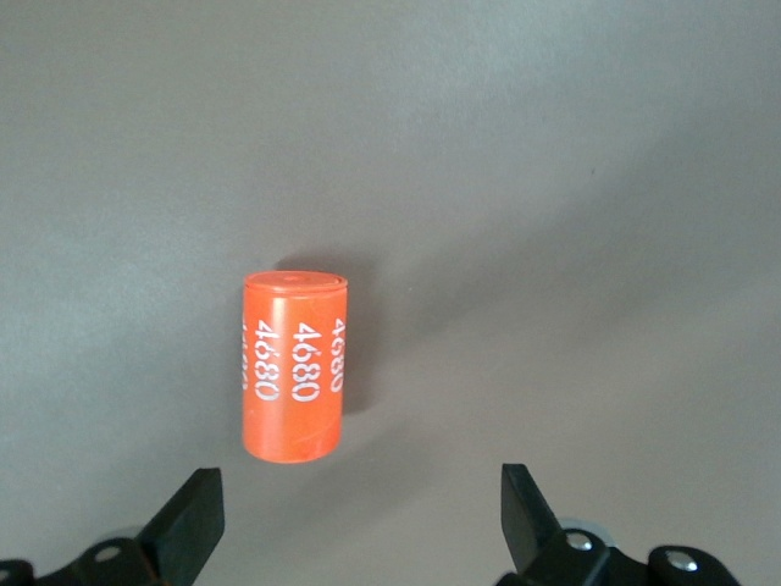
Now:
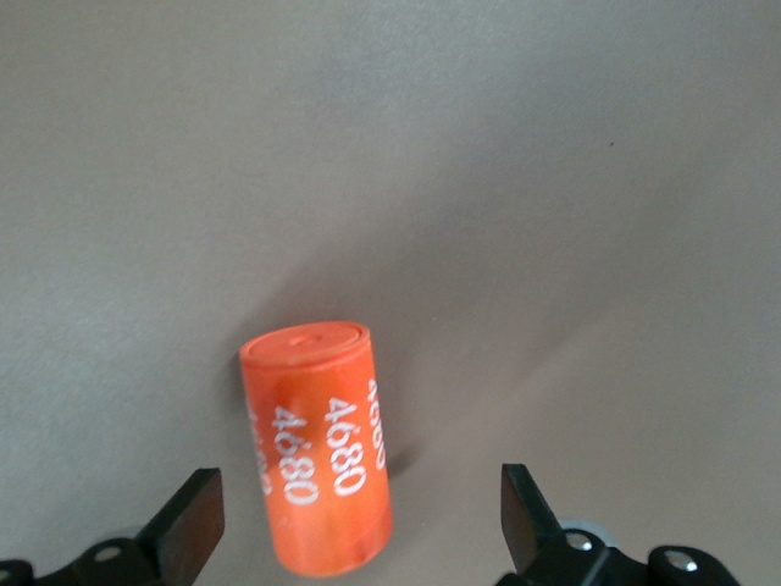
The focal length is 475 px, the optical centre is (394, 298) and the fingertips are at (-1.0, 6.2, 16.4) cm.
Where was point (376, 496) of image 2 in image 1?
[326, 410]
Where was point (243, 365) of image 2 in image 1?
[245, 287]
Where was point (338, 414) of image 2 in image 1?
[304, 336]
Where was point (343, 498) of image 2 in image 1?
[297, 404]
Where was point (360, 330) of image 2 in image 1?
[341, 279]
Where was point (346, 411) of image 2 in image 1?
[312, 336]
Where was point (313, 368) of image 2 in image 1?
[291, 296]
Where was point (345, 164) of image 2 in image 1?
[359, 149]
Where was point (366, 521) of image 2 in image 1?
[314, 428]
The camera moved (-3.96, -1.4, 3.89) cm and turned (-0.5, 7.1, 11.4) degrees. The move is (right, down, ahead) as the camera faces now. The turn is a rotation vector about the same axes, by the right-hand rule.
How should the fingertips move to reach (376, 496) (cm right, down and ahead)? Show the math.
Match in image 1: (326, 410)
Lens distortion: small
Without the rotation = (326, 410) rotated by (0.5, -7.1, -11.4) degrees = (289, 426)
Shift in x = 289 - 376 = -87 px
Pixels from centre = 289 - 394 = -105 px
Depth = (focal length * move right - pixels from centre * move ahead) / shift = (475 * (-3.96) - (-105) * 3.89) / (-87) = (-1881 - (-408.45)) / (-87) = -1472.55 / (-87) = 16.9 cm
Right of the camera = (x - centre x) * depth / focal length = (376 - 394) * 16.9 / 475 = -0.6 cm
Down from the camera = (y - centre y) * depth / focal length = (496 - 298) * 16.9 / 475 = 7.0 cm
From the fingertips = (right, down, depth) - fingertips = (-0.6, 7.0, 16.9) - (-1.0, 6.2, 16.4) = (0.4, 0.8, 0.5) cm
Between the fingers? yes
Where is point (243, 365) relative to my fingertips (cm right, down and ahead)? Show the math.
Match in image 1: (245, 287)
Lens distortion: small
Without the rotation = (245, 287) rotated by (0.5, -7.1, -11.4) degrees = (178, 319)
Shift in x = 178 - 243 = -65 px
Pixels from centre = 178 - 394 = -216 px
Depth = (focal length * move right - pixels from centre * move ahead) / shift = (475 * (-3.96) - (-216) * 3.89) / (-65) = (-1881 - (-840.24)) / (-65) = -1040.76 / (-65) = 16.0 cm
Right of the camera = (x - centre x) * depth / focal length = (243 - 394) * 16.0 / 475 = -5.1 cm
Down from the camera = (y - centre y) * depth / focal length = (365 - 298) * 16.0 / 475 = 2.3 cm
From the fingertips = (right, down, depth) - fingertips = (-5.1, 2.3, 16.0) - (-1.0, 6.2, 16.4) = (-4.1, -3.9, -0.4) cm
Between the fingers? no
